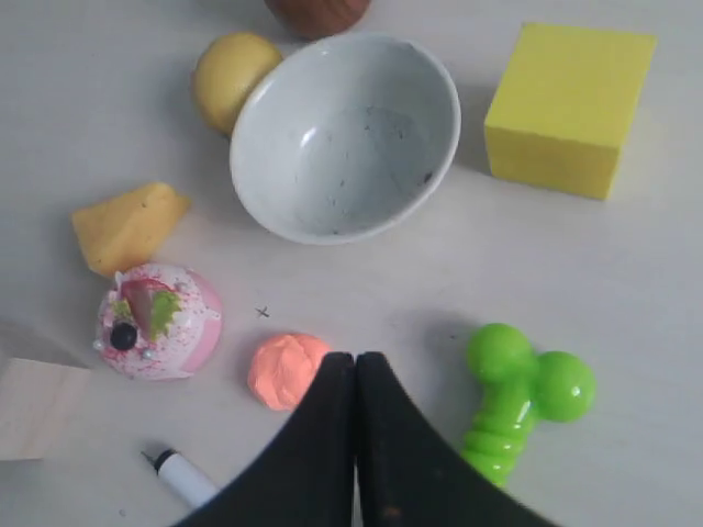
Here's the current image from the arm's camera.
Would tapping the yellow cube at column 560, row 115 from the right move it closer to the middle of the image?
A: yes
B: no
A
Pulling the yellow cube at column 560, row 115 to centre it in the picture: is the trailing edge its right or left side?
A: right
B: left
A
